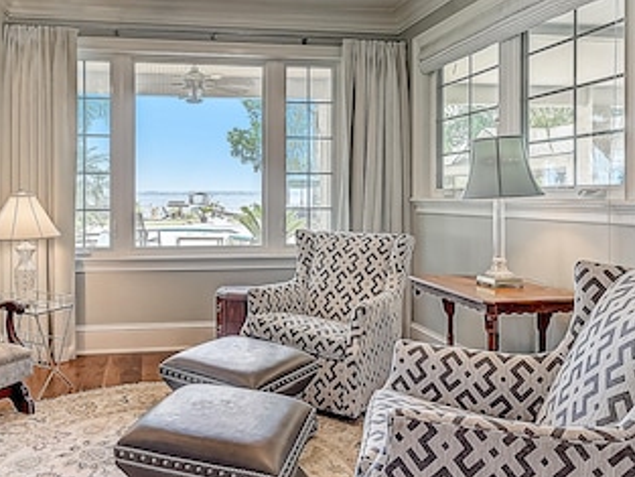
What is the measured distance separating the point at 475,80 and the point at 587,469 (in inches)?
123

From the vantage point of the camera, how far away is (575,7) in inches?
129

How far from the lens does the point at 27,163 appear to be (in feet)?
13.7

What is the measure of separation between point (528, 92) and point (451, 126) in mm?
878

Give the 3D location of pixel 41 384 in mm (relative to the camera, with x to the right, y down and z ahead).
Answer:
(-1753, 930, 3707)

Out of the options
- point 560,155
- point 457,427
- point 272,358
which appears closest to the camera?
point 457,427

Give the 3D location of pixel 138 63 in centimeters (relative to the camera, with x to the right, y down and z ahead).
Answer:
(-138, -134, 463)

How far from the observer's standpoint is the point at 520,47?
3.78 metres

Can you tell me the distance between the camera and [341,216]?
16.1ft

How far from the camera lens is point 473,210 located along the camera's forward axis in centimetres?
417

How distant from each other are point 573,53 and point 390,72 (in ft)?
5.72

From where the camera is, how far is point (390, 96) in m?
4.94

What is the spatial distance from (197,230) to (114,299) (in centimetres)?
84

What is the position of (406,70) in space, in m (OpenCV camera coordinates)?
(0.66, -1.30, 5.02)

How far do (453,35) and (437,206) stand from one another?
45.3 inches

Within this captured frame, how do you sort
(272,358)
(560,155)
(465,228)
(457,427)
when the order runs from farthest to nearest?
(465,228), (560,155), (272,358), (457,427)

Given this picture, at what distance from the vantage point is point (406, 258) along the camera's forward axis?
12.2 feet

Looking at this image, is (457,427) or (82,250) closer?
(457,427)

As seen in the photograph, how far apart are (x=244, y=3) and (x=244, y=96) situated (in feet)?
2.25

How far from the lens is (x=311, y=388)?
3.32 meters

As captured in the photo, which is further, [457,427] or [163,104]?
[163,104]

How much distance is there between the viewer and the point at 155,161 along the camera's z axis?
467 centimetres

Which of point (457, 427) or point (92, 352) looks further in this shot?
point (92, 352)
